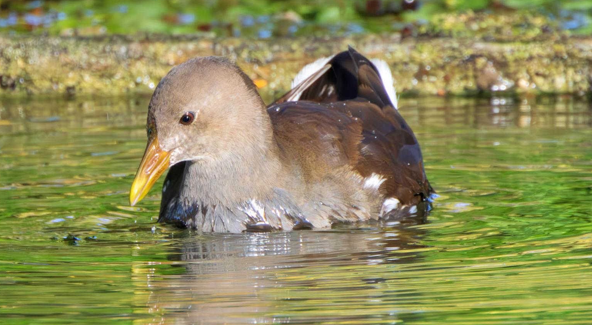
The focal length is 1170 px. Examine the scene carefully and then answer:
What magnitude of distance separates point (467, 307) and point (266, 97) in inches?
159

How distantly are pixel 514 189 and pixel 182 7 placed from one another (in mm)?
5221

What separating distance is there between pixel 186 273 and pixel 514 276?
1085 millimetres

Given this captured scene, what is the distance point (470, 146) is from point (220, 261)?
2131mm

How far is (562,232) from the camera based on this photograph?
4323 mm

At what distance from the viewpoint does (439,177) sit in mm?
5463

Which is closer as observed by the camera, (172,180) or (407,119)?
(172,180)

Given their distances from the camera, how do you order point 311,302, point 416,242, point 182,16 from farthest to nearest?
point 182,16
point 416,242
point 311,302

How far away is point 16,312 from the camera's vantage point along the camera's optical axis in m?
3.39

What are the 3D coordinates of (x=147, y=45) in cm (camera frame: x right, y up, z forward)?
(-94, 74, 733)

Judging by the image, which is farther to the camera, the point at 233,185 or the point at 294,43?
the point at 294,43

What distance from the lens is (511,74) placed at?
7.14 metres

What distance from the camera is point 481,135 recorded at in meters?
6.03

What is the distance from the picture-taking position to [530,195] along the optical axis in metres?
4.95

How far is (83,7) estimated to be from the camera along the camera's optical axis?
970cm

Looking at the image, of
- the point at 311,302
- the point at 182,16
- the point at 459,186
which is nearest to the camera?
the point at 311,302

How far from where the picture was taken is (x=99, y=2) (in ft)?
33.1

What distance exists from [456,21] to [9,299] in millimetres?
5306

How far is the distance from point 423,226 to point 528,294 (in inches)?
47.7

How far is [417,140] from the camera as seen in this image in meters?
5.98

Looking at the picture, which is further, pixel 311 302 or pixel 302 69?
pixel 302 69

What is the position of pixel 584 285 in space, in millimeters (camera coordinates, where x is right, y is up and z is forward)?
(877, -375, 3555)

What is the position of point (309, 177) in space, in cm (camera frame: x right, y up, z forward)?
(6, -6, 465)
